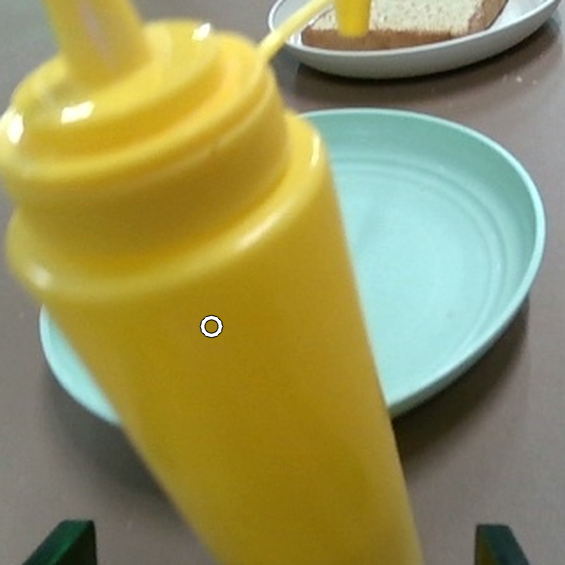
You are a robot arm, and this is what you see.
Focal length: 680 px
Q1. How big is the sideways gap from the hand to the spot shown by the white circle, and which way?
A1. left: 0.6 centimeters

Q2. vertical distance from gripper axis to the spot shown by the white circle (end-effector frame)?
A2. up: 6.4 centimeters

